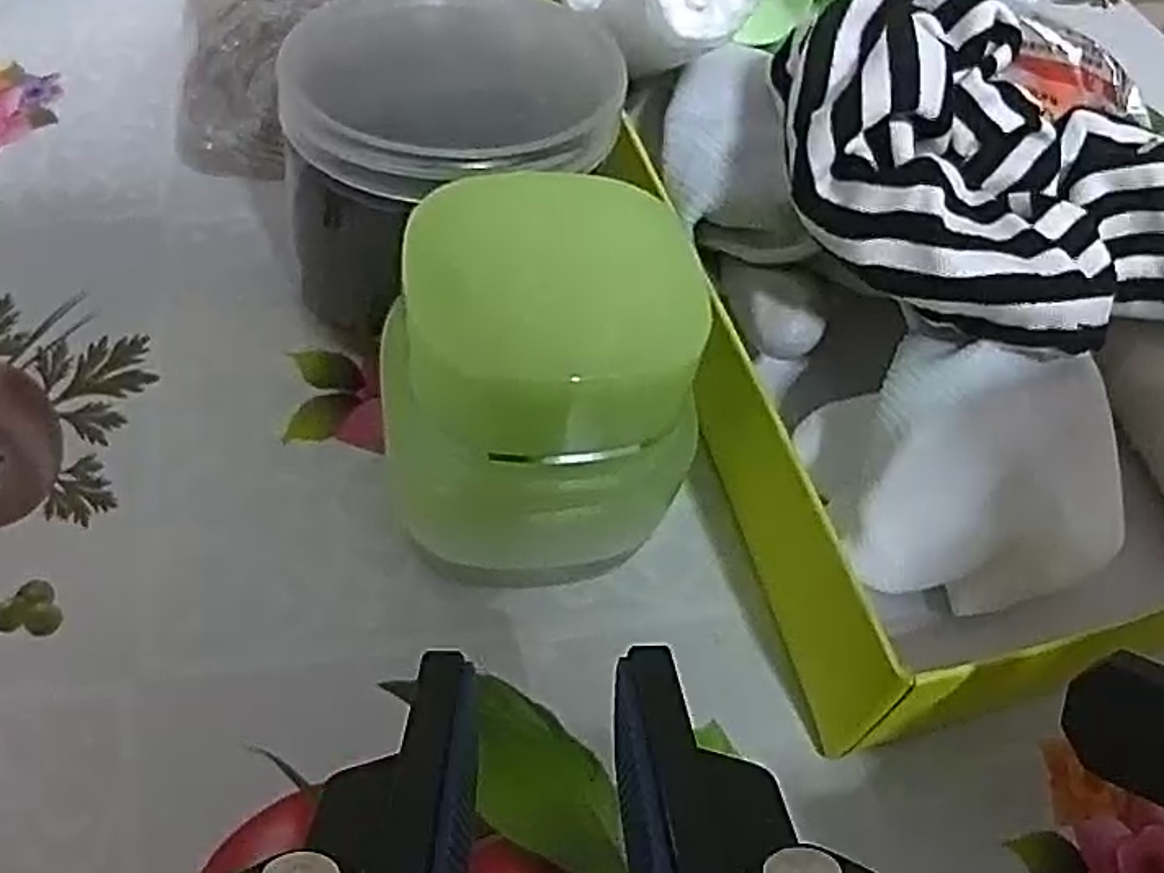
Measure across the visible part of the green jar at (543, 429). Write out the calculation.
Physical size ≈ 7.0 cm
Endpoints: (538, 582), (552, 174)
Size in the image = sqrt((552 - 538)^2 + (582 - 174)^2) = 408 px
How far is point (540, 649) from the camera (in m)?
0.179
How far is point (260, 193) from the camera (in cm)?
24.9
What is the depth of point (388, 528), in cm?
19.2
